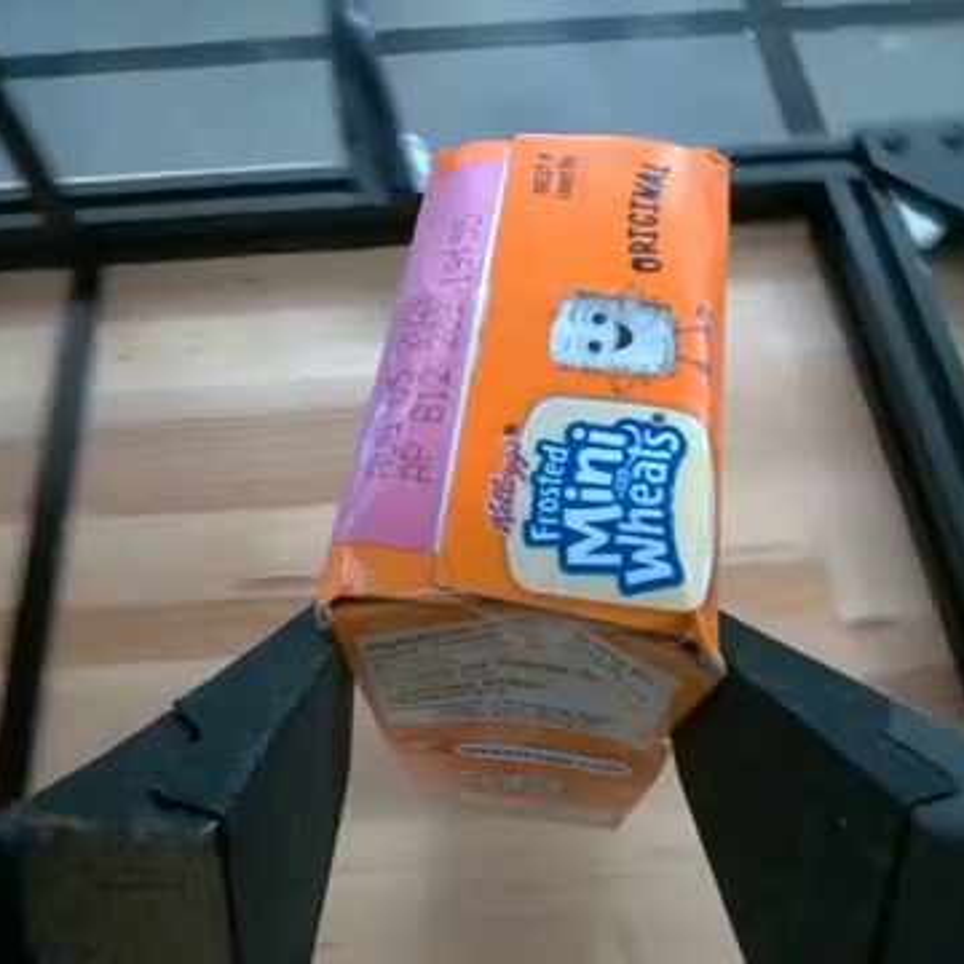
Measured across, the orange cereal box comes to 3.8 centimeters.
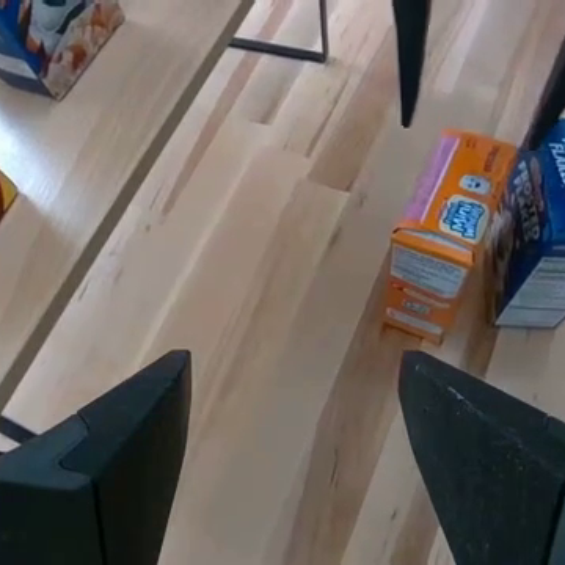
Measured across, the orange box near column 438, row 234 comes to 3.9 centimeters.
